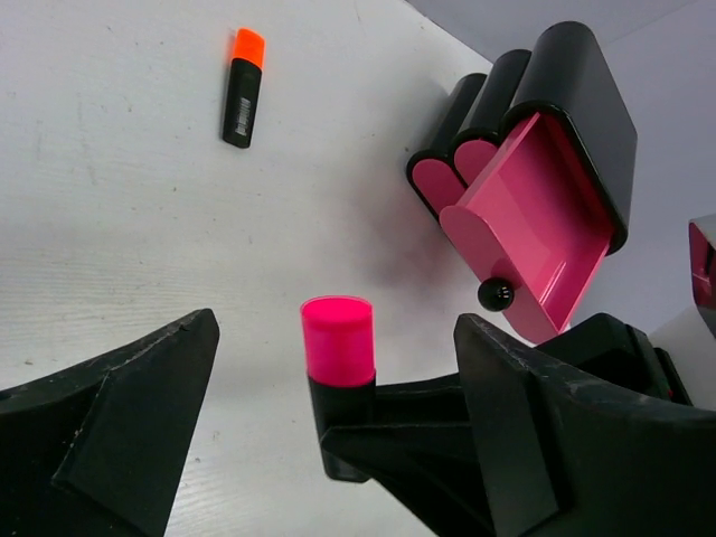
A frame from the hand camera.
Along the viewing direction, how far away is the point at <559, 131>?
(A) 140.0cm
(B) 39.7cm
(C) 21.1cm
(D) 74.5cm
(B) 39.7cm
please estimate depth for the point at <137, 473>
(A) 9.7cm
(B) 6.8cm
(A) 9.7cm
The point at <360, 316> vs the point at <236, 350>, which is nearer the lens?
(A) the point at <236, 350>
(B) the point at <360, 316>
(B) the point at <360, 316>
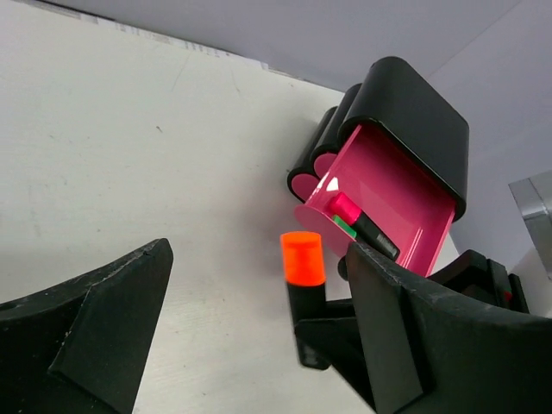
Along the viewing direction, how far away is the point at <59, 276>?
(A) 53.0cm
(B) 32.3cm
(B) 32.3cm
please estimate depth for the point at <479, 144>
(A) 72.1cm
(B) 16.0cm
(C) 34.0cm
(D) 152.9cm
(A) 72.1cm
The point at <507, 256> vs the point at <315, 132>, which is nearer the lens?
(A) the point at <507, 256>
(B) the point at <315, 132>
(B) the point at <315, 132>
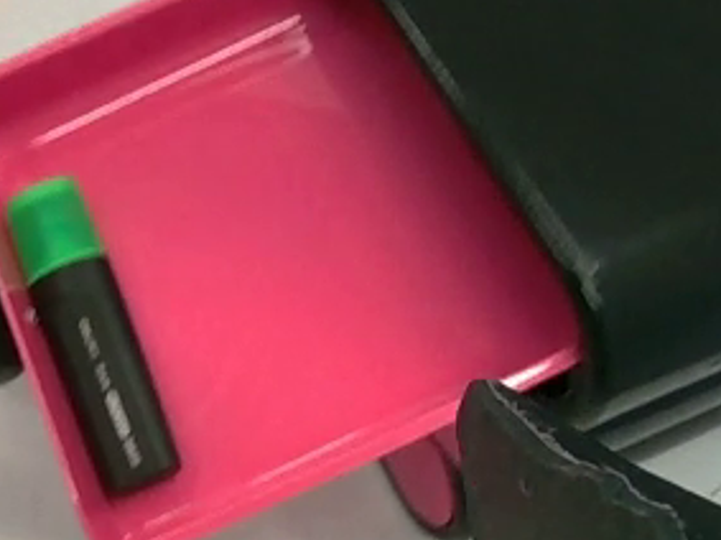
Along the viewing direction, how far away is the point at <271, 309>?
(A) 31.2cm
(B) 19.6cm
(A) 31.2cm
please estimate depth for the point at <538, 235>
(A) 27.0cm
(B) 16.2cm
(A) 27.0cm
